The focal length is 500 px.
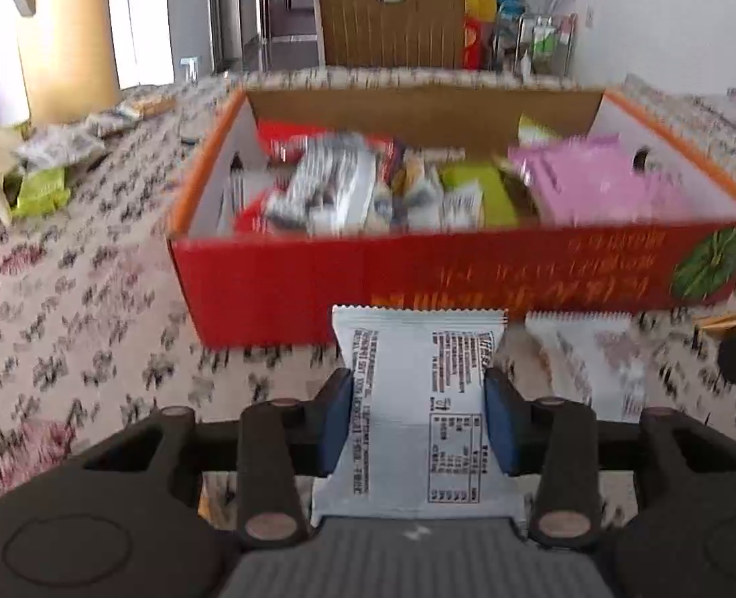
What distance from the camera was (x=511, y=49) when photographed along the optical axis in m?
2.016

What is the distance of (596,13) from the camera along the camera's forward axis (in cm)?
159.1

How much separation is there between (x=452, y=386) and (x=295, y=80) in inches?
23.97

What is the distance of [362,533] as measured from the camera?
0.061m

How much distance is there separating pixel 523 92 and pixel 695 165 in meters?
0.167

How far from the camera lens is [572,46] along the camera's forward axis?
1850mm

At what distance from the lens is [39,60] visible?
19.03 inches

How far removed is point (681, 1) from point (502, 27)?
1.098m

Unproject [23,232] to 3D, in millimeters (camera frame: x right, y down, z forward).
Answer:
(-294, -49, 349)

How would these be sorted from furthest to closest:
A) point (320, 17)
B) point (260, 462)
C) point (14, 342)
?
point (320, 17) → point (14, 342) → point (260, 462)

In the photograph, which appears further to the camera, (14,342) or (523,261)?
(14,342)

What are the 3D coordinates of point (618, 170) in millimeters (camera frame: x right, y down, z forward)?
(145, -74, 260)

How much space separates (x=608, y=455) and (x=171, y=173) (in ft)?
1.388

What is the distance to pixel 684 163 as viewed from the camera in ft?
0.998

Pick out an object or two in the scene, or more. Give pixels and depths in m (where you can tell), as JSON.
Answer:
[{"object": "desk", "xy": [55, 347], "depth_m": 0.254}, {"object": "white snack packet", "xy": [416, 380]}, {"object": "red cardboard box", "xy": [424, 273], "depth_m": 0.227}]

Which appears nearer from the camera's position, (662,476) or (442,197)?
(662,476)

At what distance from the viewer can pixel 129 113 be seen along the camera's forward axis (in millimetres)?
537

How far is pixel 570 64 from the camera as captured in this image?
74.22 inches
